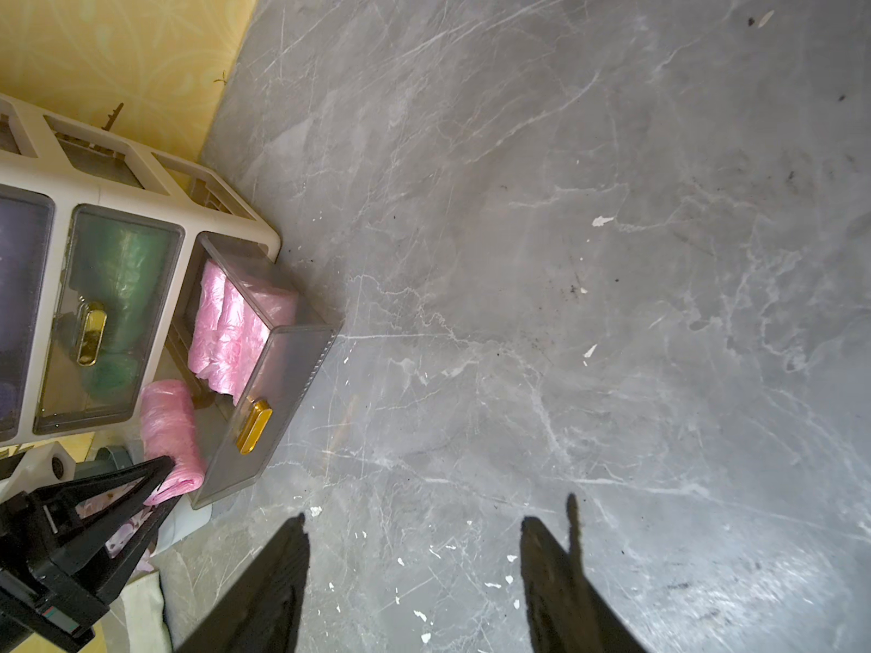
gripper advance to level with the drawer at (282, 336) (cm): 17
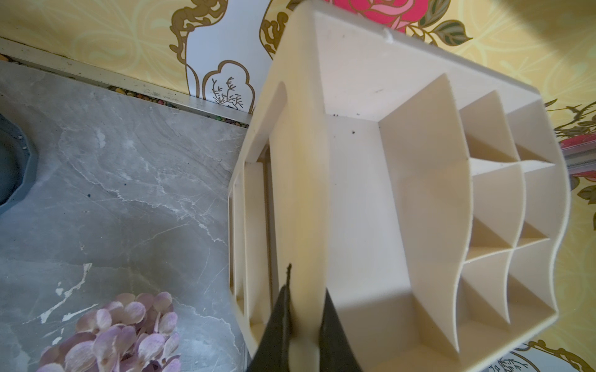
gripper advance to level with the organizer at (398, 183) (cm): 11
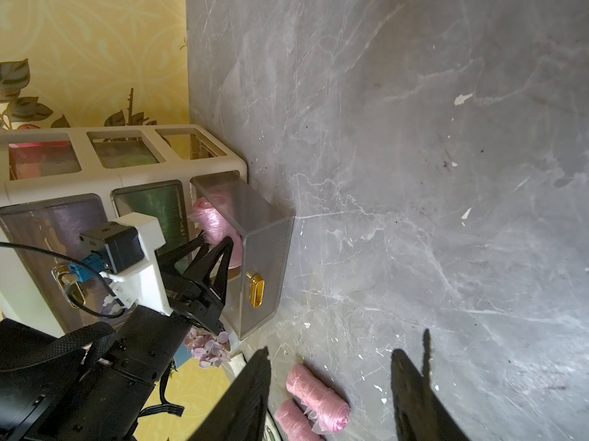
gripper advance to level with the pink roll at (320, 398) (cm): 13
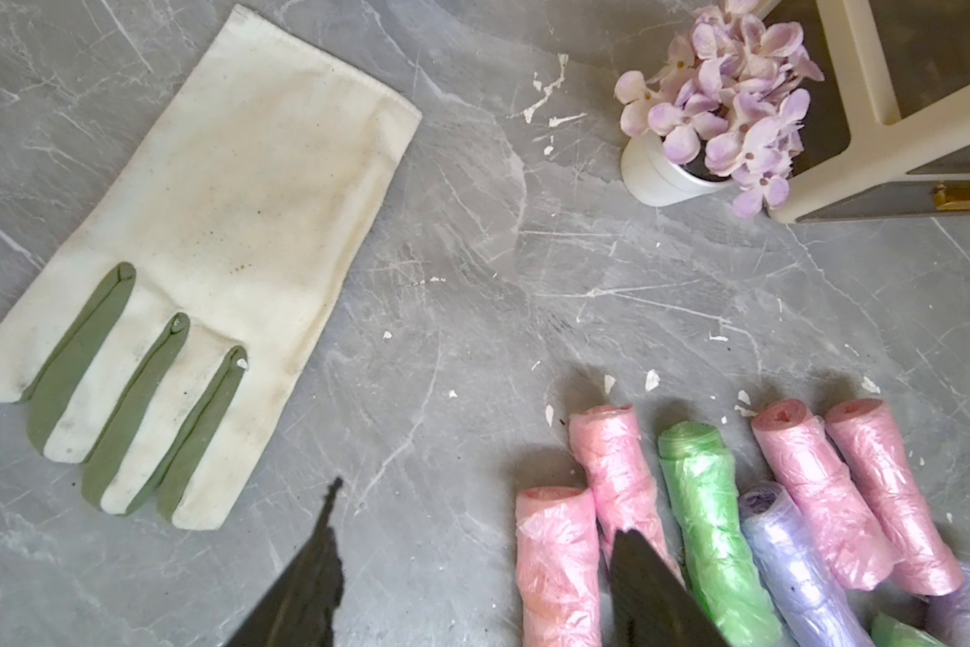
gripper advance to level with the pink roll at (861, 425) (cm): 17
